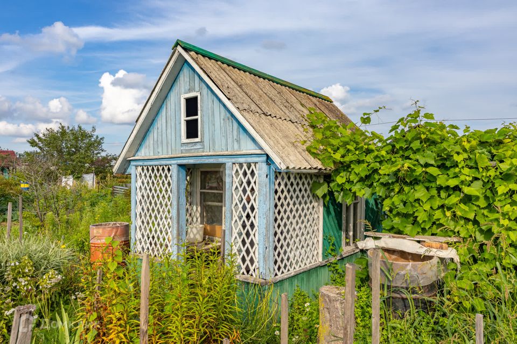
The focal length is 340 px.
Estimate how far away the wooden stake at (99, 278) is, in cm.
426.2
